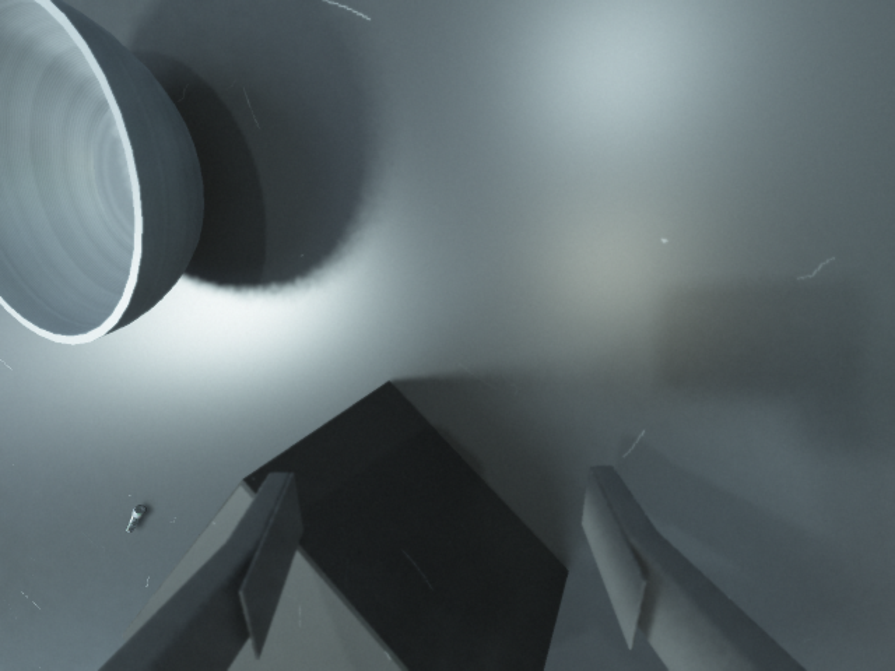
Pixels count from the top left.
Across and up/down, how far is the bowl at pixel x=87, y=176 from where the TCP is pointing?
a) 0.152 metres right; 0.063 metres down b) 0.152 metres left; 0.063 metres down c) 0.152 metres right; 0.063 metres up d) 0.152 metres left; 0.063 metres up
d
Robot self-check: advance 0.2 metres in gripper direction; still short of the bolt?
a) No b) Yes
a
Where's the box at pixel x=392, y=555 relative to you, gripper frame, all three ways?
a) 0.013 metres left; 0.025 metres down; 0.007 metres forward b) 0.013 metres left; 0.025 metres up; 0.007 metres forward
a
To aim at the bolt, must I shift up or down in what my camera sees?
a) up b) down
b
How far above or below the gripper's pointing line is the spot at pixel x=609, y=618 in the wrist camera image?
a) 0.078 metres up b) 0.078 metres down
b
Along the gripper's pointing direction, would the bowl lie beyond a 0.1 metres advance?
a) No b) Yes
b
Camera view: the bolt left or right of the gripper?
a) right b) left
b
Are my fingertips within 0.2 metres of the spot at pixel x=46, y=351?
a) Yes b) No
b
